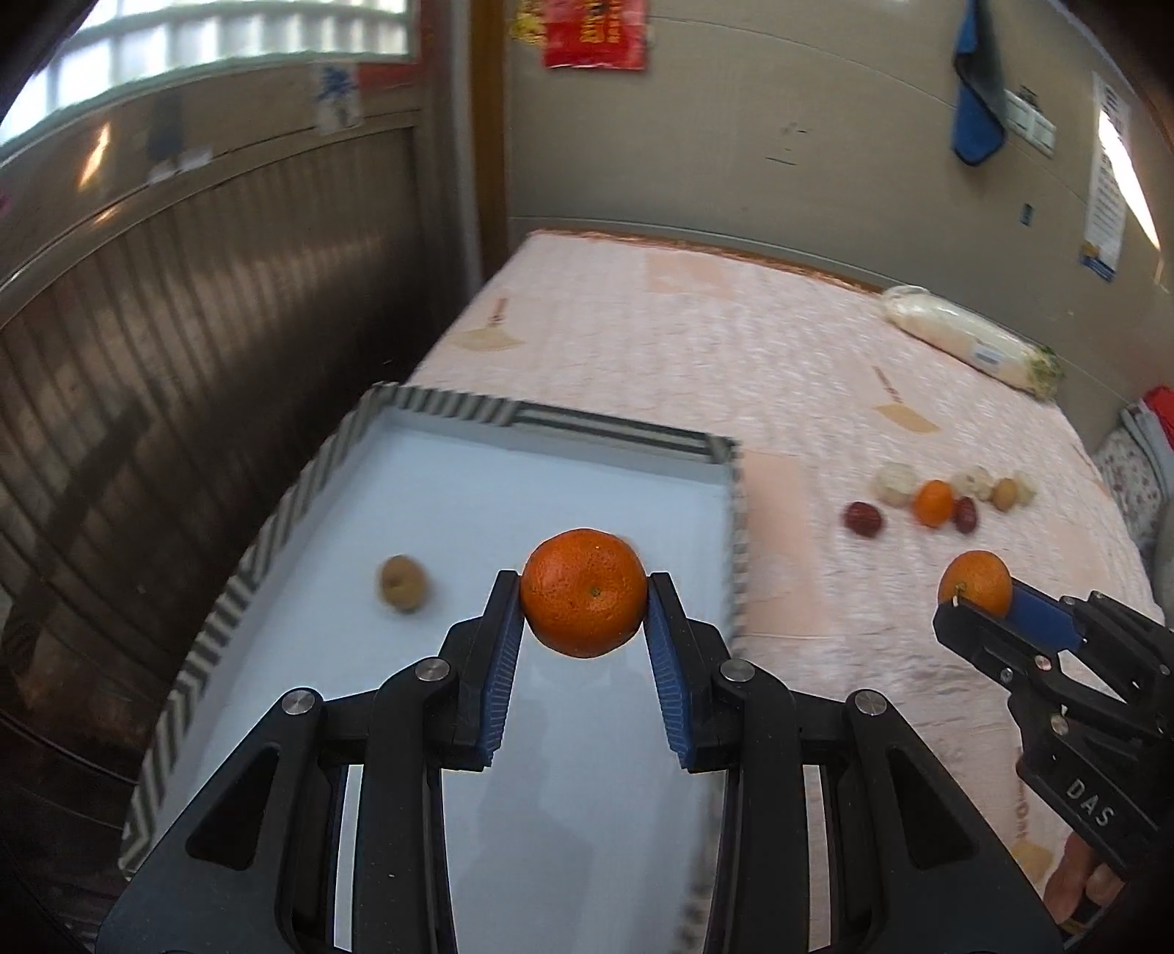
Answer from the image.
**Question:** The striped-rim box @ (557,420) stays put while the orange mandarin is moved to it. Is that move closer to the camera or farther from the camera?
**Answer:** farther

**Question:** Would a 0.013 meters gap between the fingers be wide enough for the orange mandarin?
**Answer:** no

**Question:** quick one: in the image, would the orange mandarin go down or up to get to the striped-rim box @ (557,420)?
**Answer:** up

